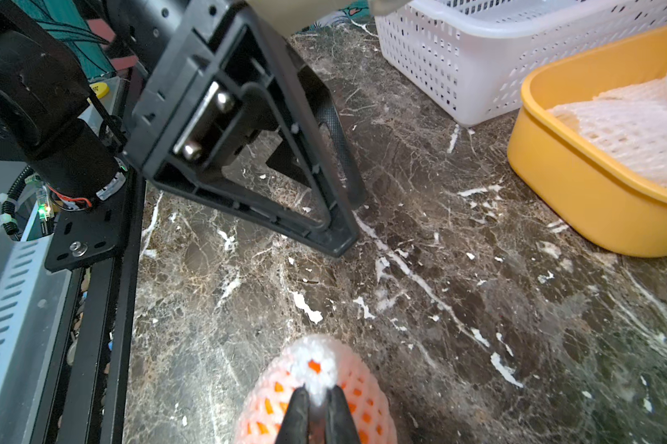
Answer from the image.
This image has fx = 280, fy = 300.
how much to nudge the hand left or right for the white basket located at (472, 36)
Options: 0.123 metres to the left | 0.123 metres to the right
0.123 metres to the right
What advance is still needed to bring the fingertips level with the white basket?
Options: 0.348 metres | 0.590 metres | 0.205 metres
0.205 metres
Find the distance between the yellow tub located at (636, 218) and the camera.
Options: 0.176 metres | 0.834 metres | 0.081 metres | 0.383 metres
0.176 metres
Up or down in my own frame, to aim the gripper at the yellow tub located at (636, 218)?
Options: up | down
up
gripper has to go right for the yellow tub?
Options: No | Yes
Yes
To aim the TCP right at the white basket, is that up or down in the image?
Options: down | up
up
